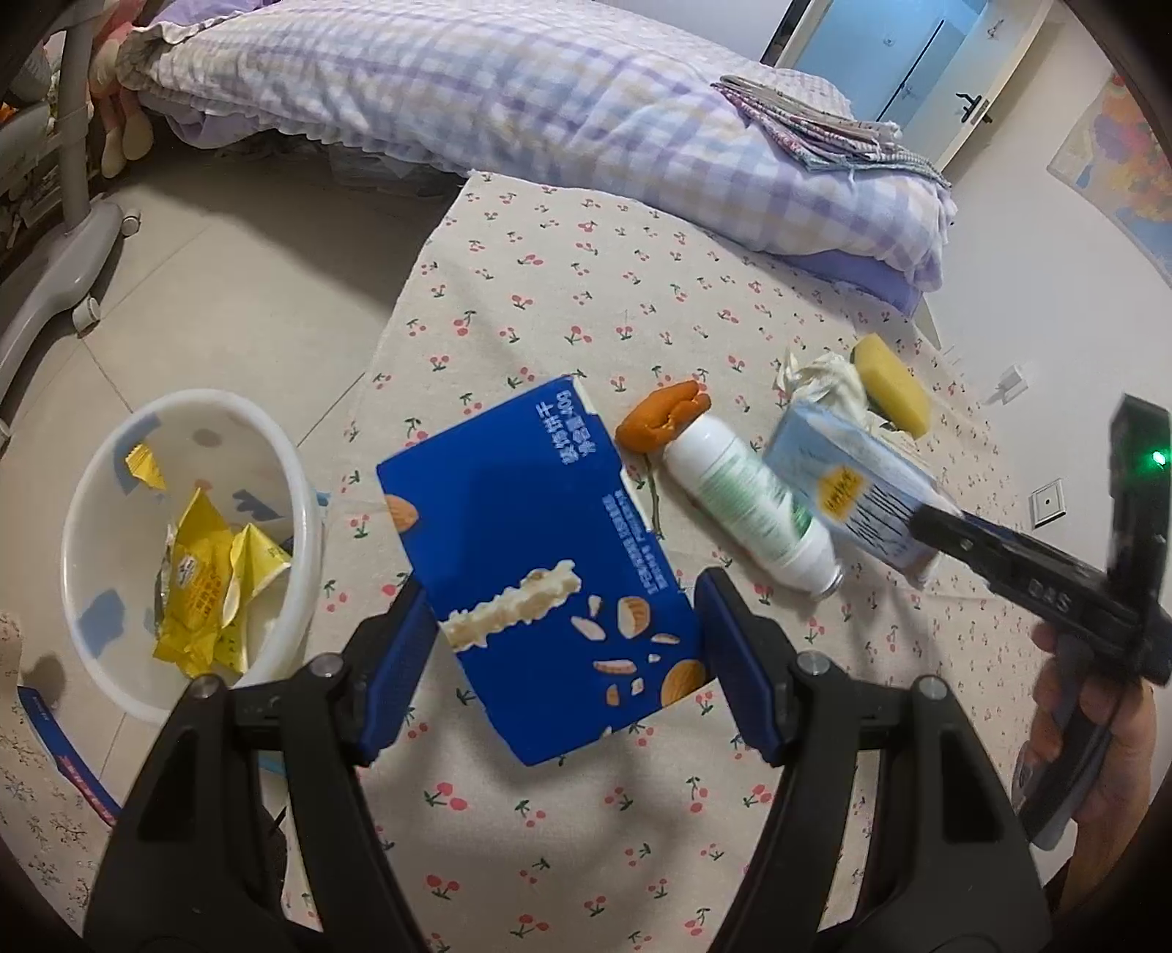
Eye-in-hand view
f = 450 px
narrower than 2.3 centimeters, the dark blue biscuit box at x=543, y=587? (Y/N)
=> N
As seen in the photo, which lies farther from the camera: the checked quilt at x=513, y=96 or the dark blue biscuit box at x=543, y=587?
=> The checked quilt, it's more distant.
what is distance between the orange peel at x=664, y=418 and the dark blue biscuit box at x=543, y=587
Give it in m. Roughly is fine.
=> They're about 0.15 meters apart.
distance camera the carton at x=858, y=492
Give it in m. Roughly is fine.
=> I'd say 0.20 meters.
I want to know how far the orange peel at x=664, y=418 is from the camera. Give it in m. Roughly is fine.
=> Roughly 0.23 meters from the viewpoint.
